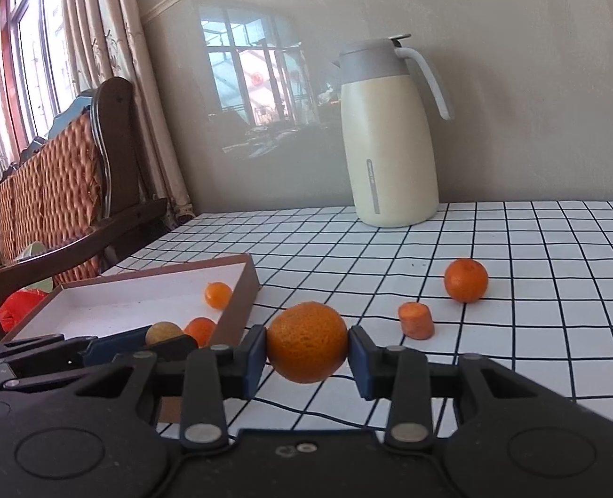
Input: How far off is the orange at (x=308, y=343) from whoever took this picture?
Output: Roughly 12.1 centimetres.
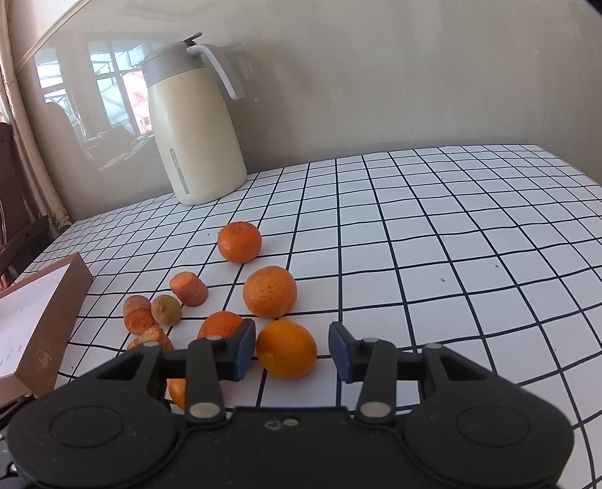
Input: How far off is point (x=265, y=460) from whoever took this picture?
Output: Roughly 4.1 centimetres.
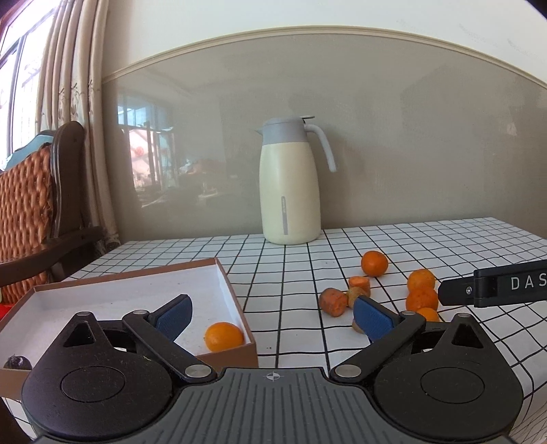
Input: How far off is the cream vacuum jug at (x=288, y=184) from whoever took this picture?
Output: Roughly 51.2 centimetres.
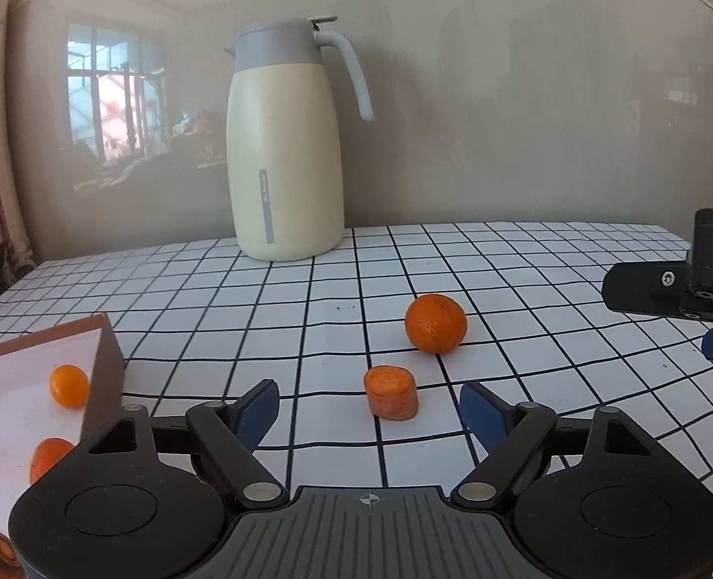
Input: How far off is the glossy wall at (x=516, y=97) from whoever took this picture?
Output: Roughly 44.8 centimetres.
